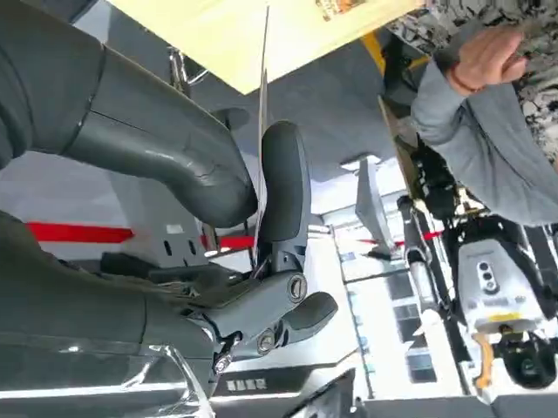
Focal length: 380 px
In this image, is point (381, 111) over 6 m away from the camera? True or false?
False.

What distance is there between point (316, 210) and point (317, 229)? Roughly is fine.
0.3 m.

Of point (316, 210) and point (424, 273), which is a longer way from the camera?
Point (316, 210).

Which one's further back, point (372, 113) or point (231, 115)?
Point (372, 113).

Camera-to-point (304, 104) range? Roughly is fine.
2.5 m.

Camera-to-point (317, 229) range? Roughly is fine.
5.9 m.

